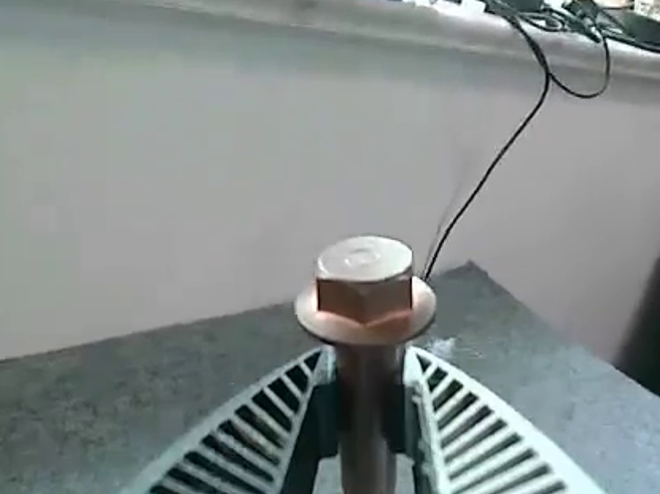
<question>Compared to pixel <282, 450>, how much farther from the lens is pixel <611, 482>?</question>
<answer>Roughly 386 millimeters</answer>
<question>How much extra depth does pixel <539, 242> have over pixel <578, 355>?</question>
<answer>Roughly 172 millimeters</answer>
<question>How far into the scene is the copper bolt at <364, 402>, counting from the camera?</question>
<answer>Roughly 116 millimeters</answer>
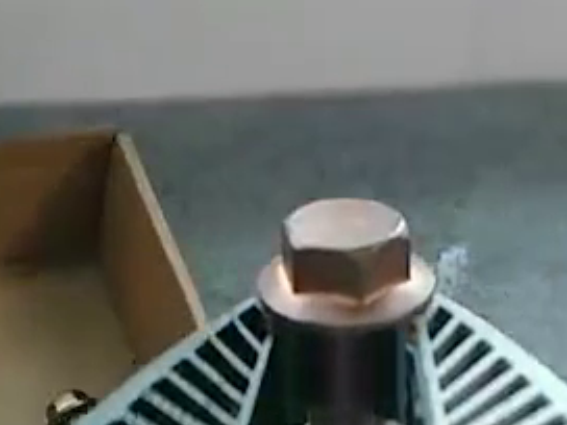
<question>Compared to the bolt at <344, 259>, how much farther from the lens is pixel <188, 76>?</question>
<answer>Roughly 389 millimeters</answer>
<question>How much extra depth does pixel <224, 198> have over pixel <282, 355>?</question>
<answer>Roughly 340 millimeters</answer>
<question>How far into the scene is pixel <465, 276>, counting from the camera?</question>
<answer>Roughly 459 millimeters</answer>
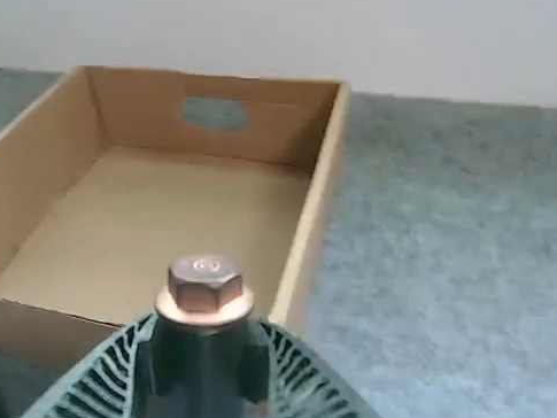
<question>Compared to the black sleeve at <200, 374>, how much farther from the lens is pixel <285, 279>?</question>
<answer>Roughly 96 millimeters</answer>
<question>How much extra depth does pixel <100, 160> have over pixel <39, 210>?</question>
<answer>Roughly 59 millimeters</answer>
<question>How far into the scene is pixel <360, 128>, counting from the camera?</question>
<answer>Roughly 392 millimeters</answer>
